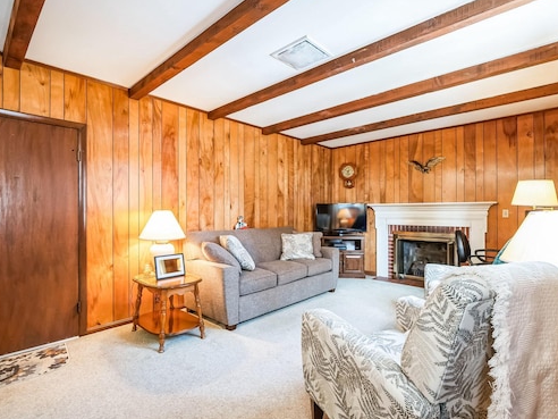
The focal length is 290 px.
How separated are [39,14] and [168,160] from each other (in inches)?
70.3

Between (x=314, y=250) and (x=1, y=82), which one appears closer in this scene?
(x=1, y=82)

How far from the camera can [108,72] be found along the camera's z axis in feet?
9.24

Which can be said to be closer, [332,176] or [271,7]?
[271,7]

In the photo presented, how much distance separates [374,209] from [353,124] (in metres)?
1.66

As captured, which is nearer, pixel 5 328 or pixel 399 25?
pixel 399 25

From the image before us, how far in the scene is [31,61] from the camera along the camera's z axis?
260 centimetres

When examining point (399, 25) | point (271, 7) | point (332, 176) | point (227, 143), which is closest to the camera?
point (271, 7)

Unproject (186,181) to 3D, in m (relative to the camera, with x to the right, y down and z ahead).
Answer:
(-1.16, -0.35, 3.70)

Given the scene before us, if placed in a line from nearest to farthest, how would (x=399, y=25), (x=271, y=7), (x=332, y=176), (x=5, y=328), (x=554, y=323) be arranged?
(x=554, y=323)
(x=271, y=7)
(x=399, y=25)
(x=5, y=328)
(x=332, y=176)

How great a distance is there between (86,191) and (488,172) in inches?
201

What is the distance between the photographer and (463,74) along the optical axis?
2719mm

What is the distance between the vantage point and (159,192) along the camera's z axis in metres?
3.44

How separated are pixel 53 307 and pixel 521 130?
5.86 m

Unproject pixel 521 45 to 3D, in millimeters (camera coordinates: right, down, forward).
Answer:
(1940, -1306, 2334)

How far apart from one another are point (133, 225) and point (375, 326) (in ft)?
9.12

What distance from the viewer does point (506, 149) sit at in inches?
160

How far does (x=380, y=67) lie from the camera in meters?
2.67

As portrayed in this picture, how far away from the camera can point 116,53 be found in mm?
2490

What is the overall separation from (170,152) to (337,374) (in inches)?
122

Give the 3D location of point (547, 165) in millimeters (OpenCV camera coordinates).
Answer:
(3487, -572, 3765)

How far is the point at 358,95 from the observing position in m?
3.38

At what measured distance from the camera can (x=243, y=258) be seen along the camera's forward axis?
10.9 feet
